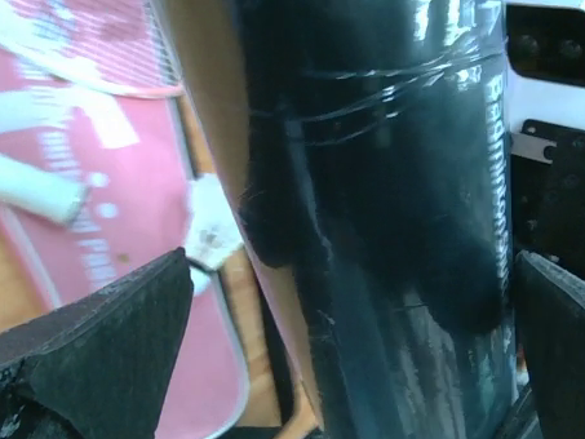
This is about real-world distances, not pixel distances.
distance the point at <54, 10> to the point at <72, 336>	42.7 cm
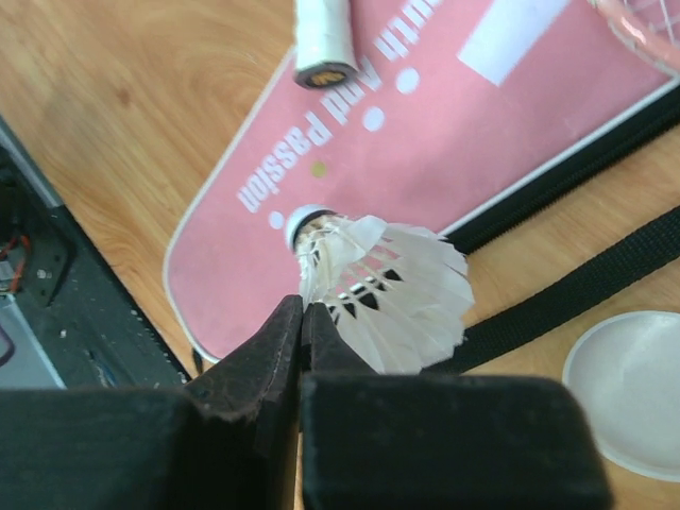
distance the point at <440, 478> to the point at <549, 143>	18.6 cm
